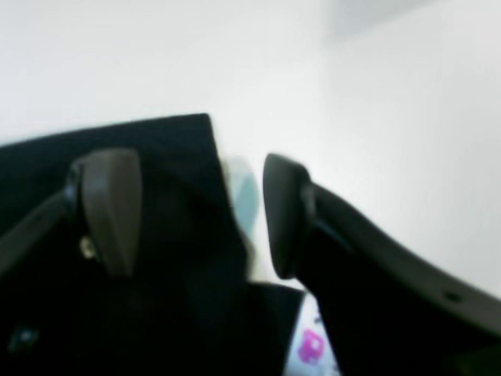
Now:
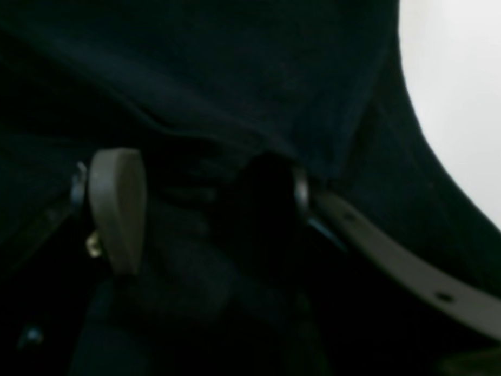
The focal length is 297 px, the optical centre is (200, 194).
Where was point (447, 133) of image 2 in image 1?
out of view
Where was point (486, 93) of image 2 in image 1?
out of view
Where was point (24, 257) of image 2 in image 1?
on the gripper
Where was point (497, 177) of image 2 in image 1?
out of view
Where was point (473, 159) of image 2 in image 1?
out of view
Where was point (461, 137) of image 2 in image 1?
out of view
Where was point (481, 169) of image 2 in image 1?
out of view
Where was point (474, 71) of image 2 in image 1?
out of view
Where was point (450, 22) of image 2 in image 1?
out of view
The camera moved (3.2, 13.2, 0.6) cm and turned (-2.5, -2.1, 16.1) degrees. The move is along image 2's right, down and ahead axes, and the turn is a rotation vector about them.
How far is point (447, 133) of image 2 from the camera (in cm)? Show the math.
In image 1: out of view, so can't triangulate
Depth ≈ 12.2 cm
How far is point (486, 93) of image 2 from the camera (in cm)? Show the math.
In image 1: out of view, so can't triangulate
Depth ≈ 12.3 cm
